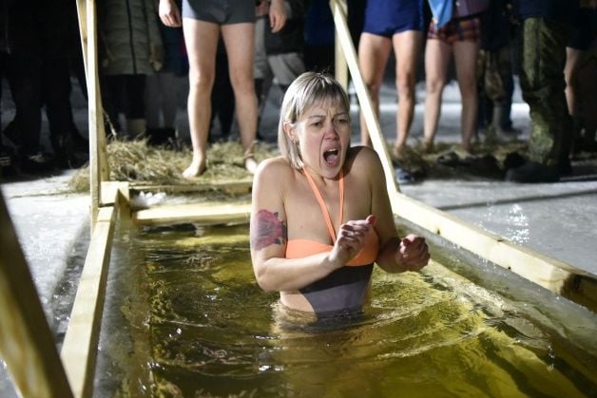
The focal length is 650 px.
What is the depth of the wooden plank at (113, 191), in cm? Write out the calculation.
Edges: (100, 193), (129, 193)
Actual size ~ 15.0 cm
Size in the image = 129 - 100 = 29 px
Depth = focal length * actual size / size in the image = 650 * 15.0 / 29 = 336.2 cm
